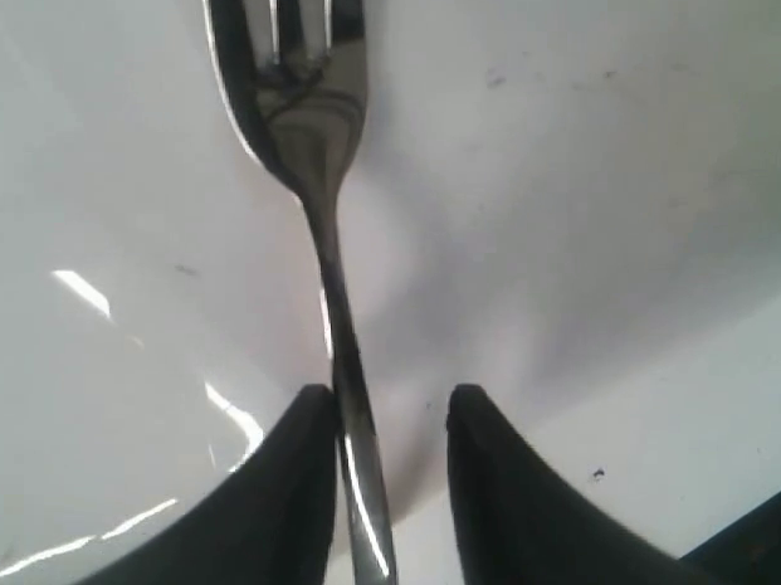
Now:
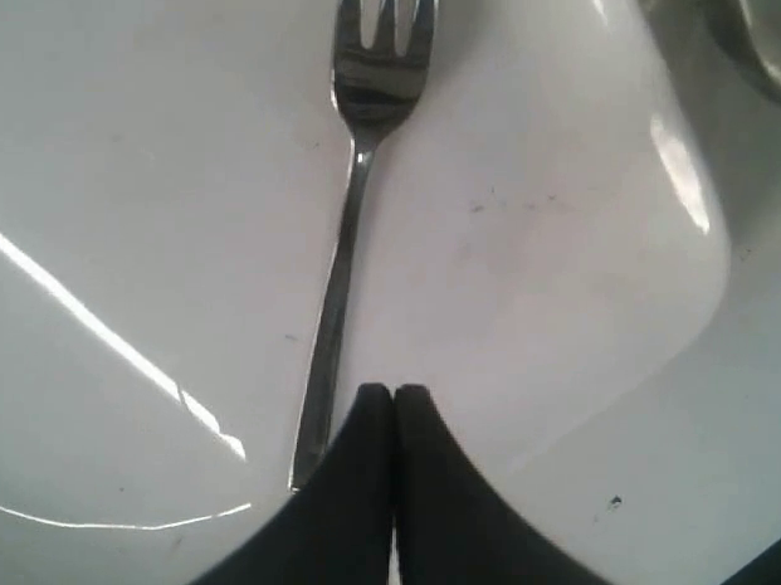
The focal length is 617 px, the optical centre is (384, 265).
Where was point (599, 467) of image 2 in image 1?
[593, 440]
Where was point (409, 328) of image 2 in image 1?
[375, 262]
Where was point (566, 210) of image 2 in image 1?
[624, 96]
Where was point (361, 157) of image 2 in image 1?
moved
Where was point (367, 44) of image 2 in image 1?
moved
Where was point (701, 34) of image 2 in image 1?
out of view
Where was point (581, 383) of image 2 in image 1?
[595, 342]
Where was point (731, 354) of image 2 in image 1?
[770, 307]
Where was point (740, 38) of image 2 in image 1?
out of view
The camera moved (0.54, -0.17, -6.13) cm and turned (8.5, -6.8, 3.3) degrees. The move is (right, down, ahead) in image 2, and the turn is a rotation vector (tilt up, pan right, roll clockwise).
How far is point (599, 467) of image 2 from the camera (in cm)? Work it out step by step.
Same point in image 1: (593, 440)
Lens distortion: small
Corrected for the turn = (593, 440) rotated by (-8.5, 6.8, -3.3) degrees = (707, 540)
Shift in x = 707 − 599 = 108 px
Pixels from centre = 707 − 384 = 323 px
Depth = (focal length × move right − pixels from centre × move ahead) / shift = (617 × 0.54 − 323 × (-6.13)) / 108 = (333.18 − (-1979.99)) / 108 = 2313.17 / 108 = 21.4 cm
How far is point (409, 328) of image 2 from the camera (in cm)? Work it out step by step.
Same point in image 1: (375, 262)
Lens distortion: small
Corrected for the turn = (375, 262) rotated by (-8.5, 6.8, -3.3) degrees = (451, 353)
Shift in x = 451 − 409 = 42 px
Pixels from centre = 451 − 384 = 67 px
Depth = (focal length × move right − pixels from centre × move ahead) / shift = (617 × 0.54 − 67 × (-6.13)) / 42 = (333.18 − (-410.71)) / 42 = 743.89 / 42 = 17.7 cm
